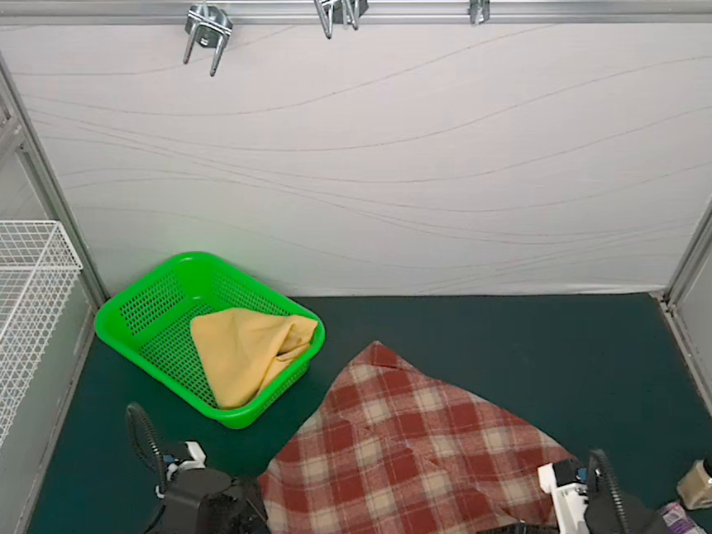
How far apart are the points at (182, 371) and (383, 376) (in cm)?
37.2
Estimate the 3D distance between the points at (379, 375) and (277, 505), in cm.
30.7
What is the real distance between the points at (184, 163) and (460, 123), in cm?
46.7
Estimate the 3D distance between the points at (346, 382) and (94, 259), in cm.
55.8
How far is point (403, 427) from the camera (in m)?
1.015
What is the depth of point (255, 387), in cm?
102.0
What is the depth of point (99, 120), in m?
0.969
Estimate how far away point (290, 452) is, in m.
1.001
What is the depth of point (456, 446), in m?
0.999
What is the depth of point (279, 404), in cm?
106.4
